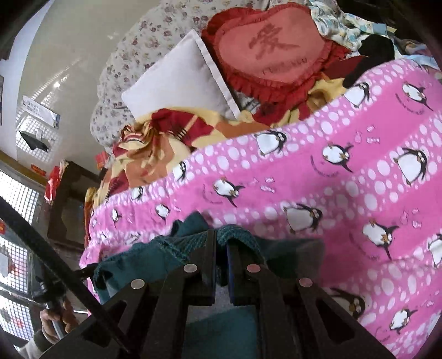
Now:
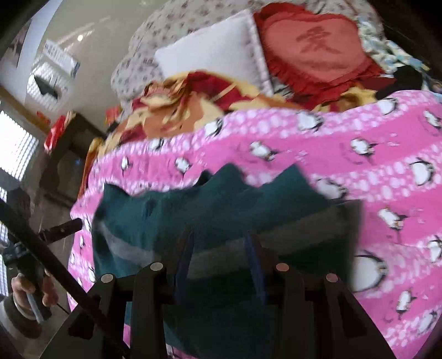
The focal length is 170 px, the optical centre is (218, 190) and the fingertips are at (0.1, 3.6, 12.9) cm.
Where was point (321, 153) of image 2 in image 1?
[289, 175]
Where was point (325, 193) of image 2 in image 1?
[296, 222]
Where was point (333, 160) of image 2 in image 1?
[304, 179]
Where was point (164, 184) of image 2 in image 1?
[150, 232]
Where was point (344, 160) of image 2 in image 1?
[317, 176]
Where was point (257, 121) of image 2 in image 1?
[216, 158]
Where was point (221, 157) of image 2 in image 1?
[190, 202]
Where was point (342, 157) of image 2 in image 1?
[314, 172]
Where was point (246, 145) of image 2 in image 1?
[210, 186]
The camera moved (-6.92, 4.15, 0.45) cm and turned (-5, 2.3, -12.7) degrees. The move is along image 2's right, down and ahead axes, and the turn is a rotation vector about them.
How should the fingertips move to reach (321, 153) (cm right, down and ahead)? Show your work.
Same point in image 1: (289, 175)
Lens distortion: too large to triangulate
Depth by eye ~ 24.3 cm
Right of the camera ~ 17.3 cm
Down from the camera ~ -6.1 cm
Offset = (right, down, depth) - fingertips = (17.3, -6.1, 24.3) - (0.1, 3.6, 12.9) = (17.2, -9.7, 11.4) cm
Between the fingers? no
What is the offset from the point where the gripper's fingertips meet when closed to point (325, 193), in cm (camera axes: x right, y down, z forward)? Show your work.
Same point in image 1: (296, 222)
Lens distortion: too large to triangulate
Depth by eye ~ 21.0 cm
Right of the camera ~ 15.5 cm
Down from the camera ~ 0.4 cm
Offset = (right, down, depth) - fingertips = (15.5, 0.4, 21.0) - (0.1, 3.6, 12.9) = (15.4, -3.2, 8.1) cm
Between the fingers? no
